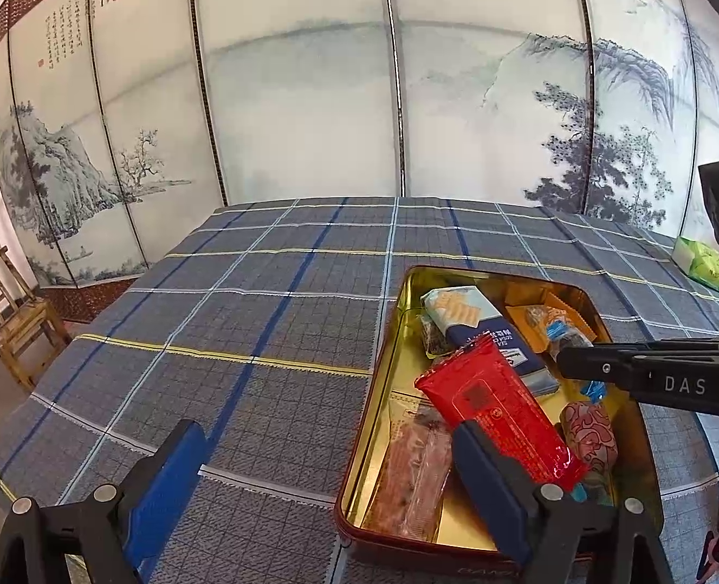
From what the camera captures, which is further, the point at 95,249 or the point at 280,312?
the point at 95,249

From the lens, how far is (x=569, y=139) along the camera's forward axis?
0.657 meters

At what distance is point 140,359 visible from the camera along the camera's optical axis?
277 mm

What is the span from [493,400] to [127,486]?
172mm

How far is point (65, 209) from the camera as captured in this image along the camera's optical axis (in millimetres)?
976

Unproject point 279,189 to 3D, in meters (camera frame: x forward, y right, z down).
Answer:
(0.858, -0.211, -0.282)

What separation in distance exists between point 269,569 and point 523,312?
0.284 meters

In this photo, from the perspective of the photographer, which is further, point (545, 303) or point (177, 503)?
point (545, 303)

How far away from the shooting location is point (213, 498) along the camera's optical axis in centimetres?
16.3

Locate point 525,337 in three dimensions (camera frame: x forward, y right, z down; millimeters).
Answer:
(257, 142, 35)

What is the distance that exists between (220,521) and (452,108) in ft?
2.768

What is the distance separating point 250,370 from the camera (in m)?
0.263

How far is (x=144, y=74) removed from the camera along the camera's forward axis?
2.295ft

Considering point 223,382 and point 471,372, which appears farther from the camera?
point 223,382

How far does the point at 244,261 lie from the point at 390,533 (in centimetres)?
40.0

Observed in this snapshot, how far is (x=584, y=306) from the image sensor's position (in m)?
0.255

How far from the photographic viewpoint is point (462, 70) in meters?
0.632

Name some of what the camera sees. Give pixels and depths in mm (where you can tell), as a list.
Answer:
- blue-grey plaid cloth (250, 315): 333 mm
- wooden chair (6, 315)
- painted folding screen (384, 98): 700 mm
- green packet (704, 261)
- red packet (493, 406): 164 mm
